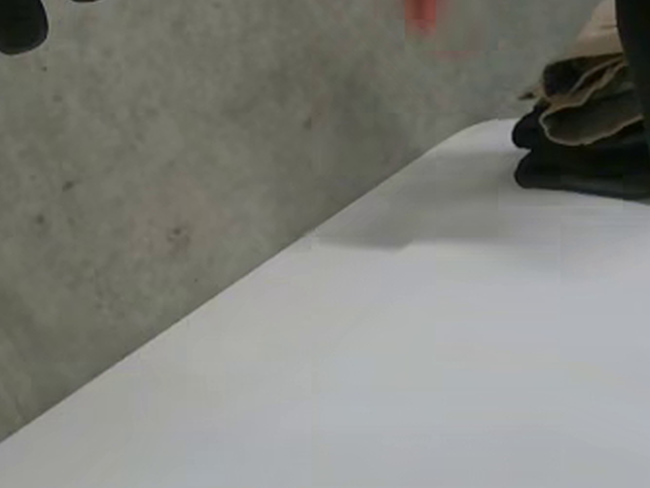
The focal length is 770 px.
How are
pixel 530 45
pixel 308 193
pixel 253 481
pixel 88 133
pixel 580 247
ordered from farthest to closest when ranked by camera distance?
pixel 530 45
pixel 308 193
pixel 88 133
pixel 580 247
pixel 253 481

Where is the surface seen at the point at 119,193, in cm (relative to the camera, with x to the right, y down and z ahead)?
(-19.3, -4.8, 71.3)

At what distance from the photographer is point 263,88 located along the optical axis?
2.649 ft

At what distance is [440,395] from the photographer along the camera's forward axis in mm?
464

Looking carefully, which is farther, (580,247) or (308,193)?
(308,193)

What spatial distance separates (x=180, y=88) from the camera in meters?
0.746

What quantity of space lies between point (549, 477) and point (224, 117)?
520mm

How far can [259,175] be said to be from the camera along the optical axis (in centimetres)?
81.1

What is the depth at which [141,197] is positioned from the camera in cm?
72.7

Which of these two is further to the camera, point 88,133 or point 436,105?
point 436,105

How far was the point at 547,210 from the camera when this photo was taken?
0.646 m

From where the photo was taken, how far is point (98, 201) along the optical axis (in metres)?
0.701

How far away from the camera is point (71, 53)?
67.8 centimetres

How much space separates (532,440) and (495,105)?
2.361 ft

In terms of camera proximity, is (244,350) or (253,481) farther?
(244,350)

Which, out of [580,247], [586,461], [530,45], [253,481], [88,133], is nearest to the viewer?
[586,461]

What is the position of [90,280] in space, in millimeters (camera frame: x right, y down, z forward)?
(-215, 34, 700)

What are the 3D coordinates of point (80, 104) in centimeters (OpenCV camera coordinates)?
(-22.2, -12.8, 68.5)

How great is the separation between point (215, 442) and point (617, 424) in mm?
257

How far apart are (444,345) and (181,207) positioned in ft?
1.123

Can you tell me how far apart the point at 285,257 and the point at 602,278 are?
0.370 metres

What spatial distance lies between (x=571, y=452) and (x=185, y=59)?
0.534m

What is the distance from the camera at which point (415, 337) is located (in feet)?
1.766
